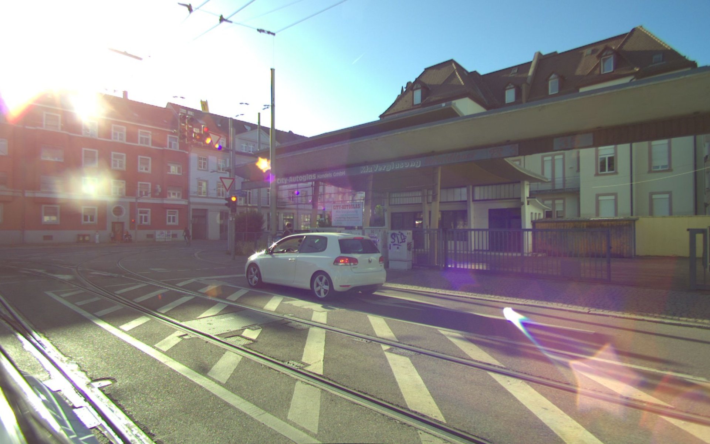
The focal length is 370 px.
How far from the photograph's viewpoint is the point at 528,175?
19266 millimetres

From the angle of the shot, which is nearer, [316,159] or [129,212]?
[316,159]

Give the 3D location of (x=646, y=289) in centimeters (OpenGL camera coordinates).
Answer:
(708, -160, -881)

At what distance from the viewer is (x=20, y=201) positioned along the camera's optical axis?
39.4 m

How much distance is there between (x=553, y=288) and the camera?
30.7 ft

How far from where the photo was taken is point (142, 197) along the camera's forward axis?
146 ft

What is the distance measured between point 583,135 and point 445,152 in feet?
13.9

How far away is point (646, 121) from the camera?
958 centimetres

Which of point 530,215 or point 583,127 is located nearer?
point 583,127

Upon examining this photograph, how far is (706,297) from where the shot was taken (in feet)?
25.9

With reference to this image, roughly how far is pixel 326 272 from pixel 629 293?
274 inches

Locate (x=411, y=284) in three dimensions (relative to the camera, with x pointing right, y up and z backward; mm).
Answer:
(1783, -1763, -10536)

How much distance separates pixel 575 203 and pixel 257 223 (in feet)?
88.1

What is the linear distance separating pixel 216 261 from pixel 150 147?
3827 cm

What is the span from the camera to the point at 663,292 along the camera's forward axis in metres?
8.39

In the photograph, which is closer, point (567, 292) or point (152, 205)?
point (567, 292)

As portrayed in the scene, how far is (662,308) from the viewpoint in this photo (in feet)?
23.4

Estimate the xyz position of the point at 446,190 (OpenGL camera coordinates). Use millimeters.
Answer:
(6622, 2008, -25190)

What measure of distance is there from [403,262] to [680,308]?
7.61m

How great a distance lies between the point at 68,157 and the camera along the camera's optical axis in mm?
42626

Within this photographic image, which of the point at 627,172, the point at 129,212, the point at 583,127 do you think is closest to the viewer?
the point at 583,127

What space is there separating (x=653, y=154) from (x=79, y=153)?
56845 mm

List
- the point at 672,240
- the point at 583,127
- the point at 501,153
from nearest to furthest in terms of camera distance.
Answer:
1. the point at 583,127
2. the point at 501,153
3. the point at 672,240
